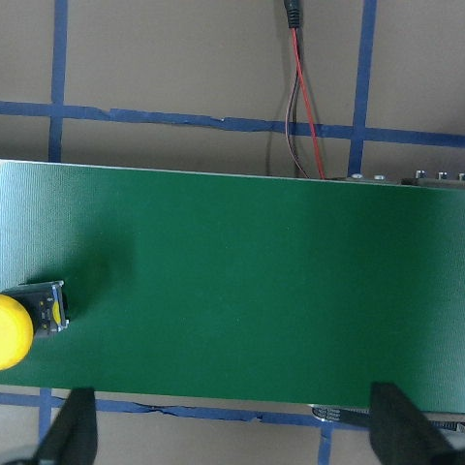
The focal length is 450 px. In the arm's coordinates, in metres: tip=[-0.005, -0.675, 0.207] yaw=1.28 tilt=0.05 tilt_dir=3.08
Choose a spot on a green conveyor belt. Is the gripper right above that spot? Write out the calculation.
Green conveyor belt: pixel (215, 286)
Going straight down, the gripper lands at: (218, 312)
Error right in the image ≈ -0.002 m
Error up in the image ≈ 0.018 m
Image right, in the arm's axes = (cos(yaw), sin(yaw)) = (cos(1.28), sin(1.28)) = (0.287, 0.958)
Image up, in the arm's axes = (-sin(yaw), cos(yaw)) = (-0.958, 0.287)
Move = error right * image right + error up * image up = -0.002 * (0.287, 0.958) + 0.018 * (-0.958, 0.287) = (-0.018, 0.003) m
Goal = tip + move = (-0.005, -0.675) + (-0.018, 0.003) = (-0.023, -0.672) m
Distance to move = sqrt((-0.018)^2 + 0.003^2) = 0.018 m
Lined up (within 0.02 m)? 0.018 < 0.02, so yes
